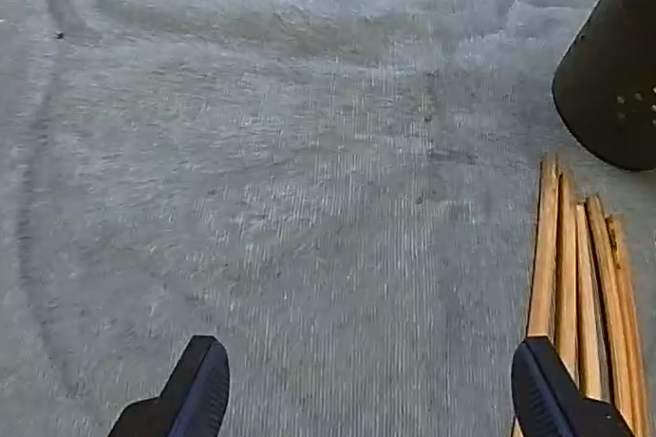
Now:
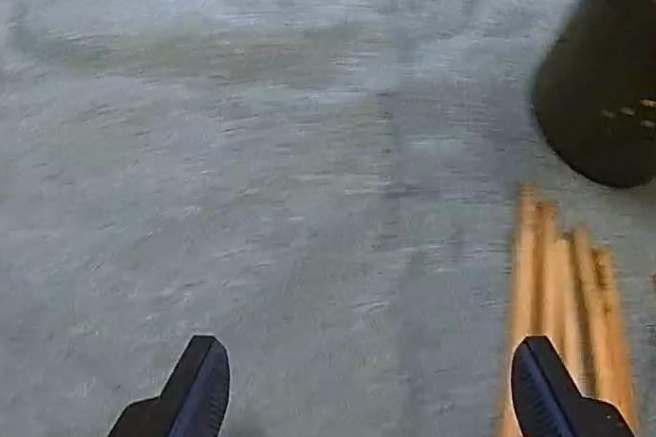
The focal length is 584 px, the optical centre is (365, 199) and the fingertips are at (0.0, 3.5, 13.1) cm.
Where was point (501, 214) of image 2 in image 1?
[528, 179]
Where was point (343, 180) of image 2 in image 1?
[392, 140]
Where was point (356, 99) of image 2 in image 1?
[404, 76]
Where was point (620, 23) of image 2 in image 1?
[633, 24]
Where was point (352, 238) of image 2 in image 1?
[400, 189]
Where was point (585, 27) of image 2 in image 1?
[601, 27]
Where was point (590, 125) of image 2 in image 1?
[605, 112]
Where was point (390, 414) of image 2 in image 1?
[429, 338]
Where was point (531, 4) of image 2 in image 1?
[553, 12]
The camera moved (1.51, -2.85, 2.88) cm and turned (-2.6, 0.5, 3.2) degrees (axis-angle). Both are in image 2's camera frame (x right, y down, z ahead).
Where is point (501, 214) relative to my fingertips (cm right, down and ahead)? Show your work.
Match in image 1: (528, 179)
Lens distortion: small
Without the rotation = (528, 179) rotated by (2.6, -0.5, -3.2) degrees = (521, 144)
Disparity in y = 144 − 214 = -70 px
Pixels from centre = 144 − 199 = -55 px
Depth = (focal length × move down − pixels from centre × move ahead) ÷ disparity = (584 × (-2.85) − (-55) × 2.88) ÷ (-70) = (-1664.4 − (-158.4)) ÷ (-70) = -1506 ÷ (-70) = 21.5 cm
Right of the camera = (x − centre x) × depth ÷ focal length = (501 − 365) × 21.5 ÷ 584 = 5.0 cm
Down from the camera = (y − centre y) × depth ÷ focal length = (214 − 199) × 21.5 ÷ 584 = 0.6 cm
From the fingertips = (right, down, depth) − fingertips = (5.0, 0.6, 21.5) − (0.0, 3.5, 13.1) = (5.0, -2.9, 8.4) cm
Would closing now pinch that exact spot? no
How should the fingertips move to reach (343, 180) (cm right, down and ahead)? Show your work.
Match in image 1: (392, 140)
Lens distortion: small
Without the rotation = (392, 140) rotated by (2.6, -0.5, -3.2) degrees = (383, 112)
Disparity in y = 112 − 180 = -68 px
Pixels from centre = 112 − 199 = -87 px
Depth = (focal length × move down − pixels from centre × move ahead) ÷ disparity = (584 × (-2.85) − (-87) × 2.88) ÷ (-68) = (-1664.4 − (-250.56)) ÷ (-68) = -1413.84 ÷ (-68) = 20.8 cm
Right of the camera = (x − centre x) × depth ÷ focal length = (343 − 365) × 20.8 ÷ 584 = -0.8 cm
Down from the camera = (y − centre y) × depth ÷ focal length = (180 − 199) × 20.8 ÷ 584 = -0.7 cm
From the fingertips = (right, down, depth) − fingertips = (-0.8, -0.7, 20.8) − (0.0, 3.5, 13.1) = (-0.8, -4.2, 7.7) cm
Would closing now pinch that exact spot? no
